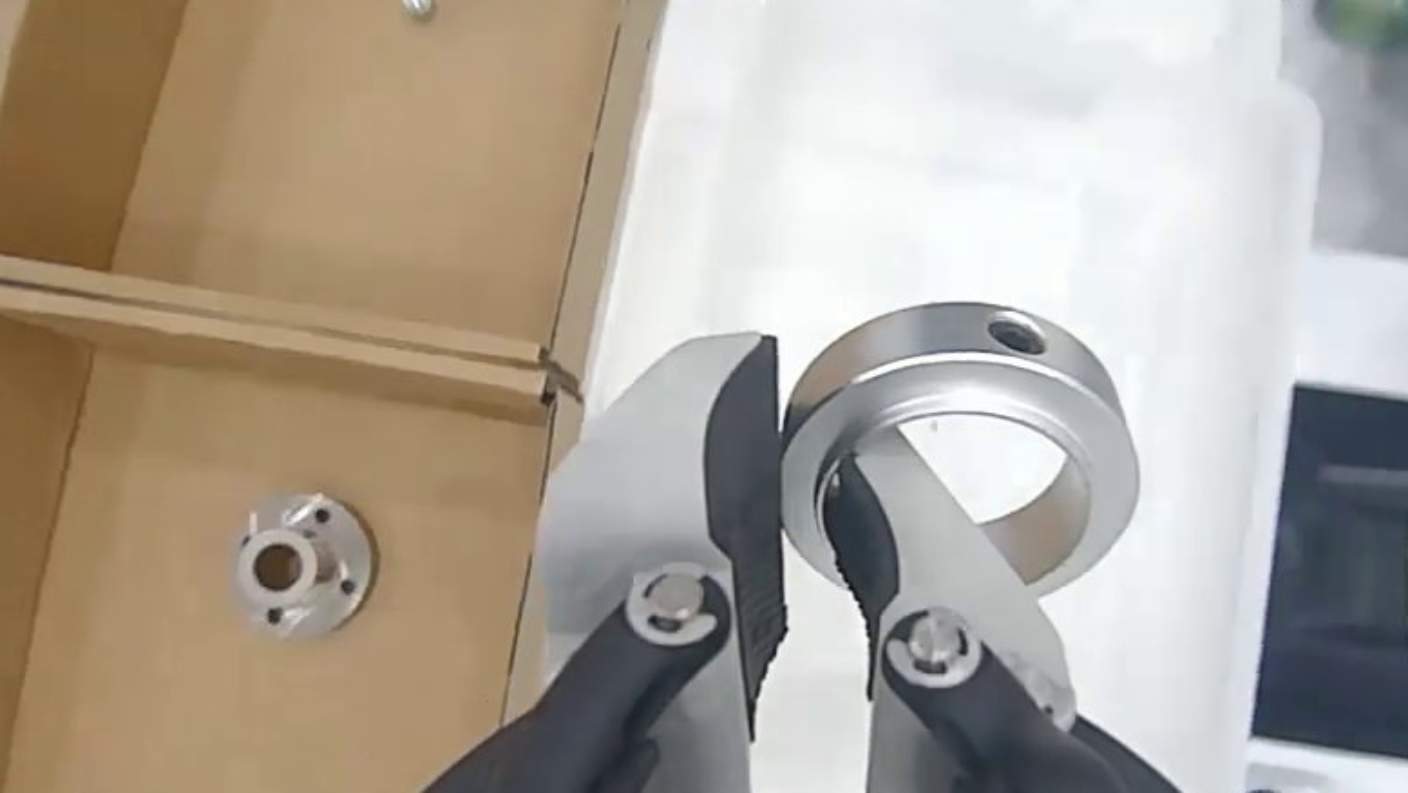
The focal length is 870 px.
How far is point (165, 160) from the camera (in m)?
0.360
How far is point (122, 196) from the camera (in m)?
0.352
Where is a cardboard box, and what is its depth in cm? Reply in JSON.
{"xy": [205, 230], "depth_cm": 35.8}
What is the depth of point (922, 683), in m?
0.085
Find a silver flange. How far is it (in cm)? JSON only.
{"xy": [301, 562], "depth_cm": 33.6}
